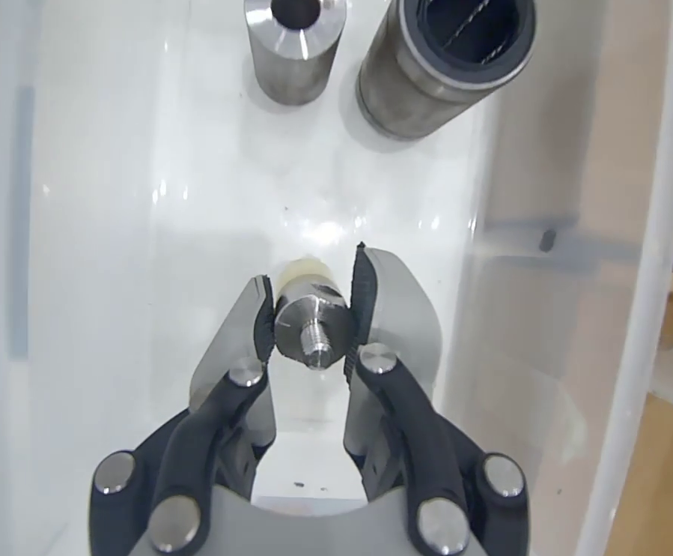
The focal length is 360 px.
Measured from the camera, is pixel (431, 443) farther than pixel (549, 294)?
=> No.
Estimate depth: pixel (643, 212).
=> 0.110 metres.
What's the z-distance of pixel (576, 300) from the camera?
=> 0.132 metres.
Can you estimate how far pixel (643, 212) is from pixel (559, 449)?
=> 0.089 metres.
